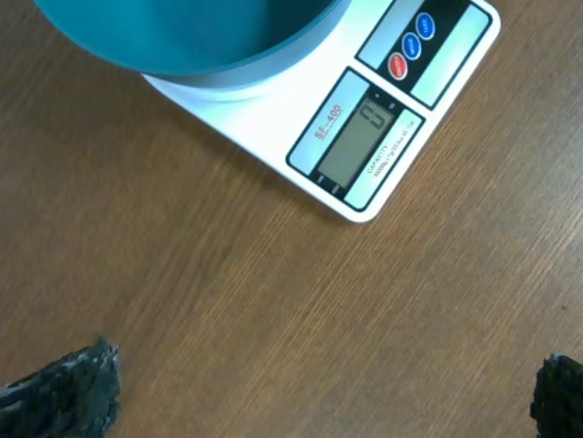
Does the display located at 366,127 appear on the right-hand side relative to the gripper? Yes.
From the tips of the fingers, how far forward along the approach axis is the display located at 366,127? Approximately 19.2 centimetres.
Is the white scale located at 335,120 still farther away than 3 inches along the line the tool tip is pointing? Yes.
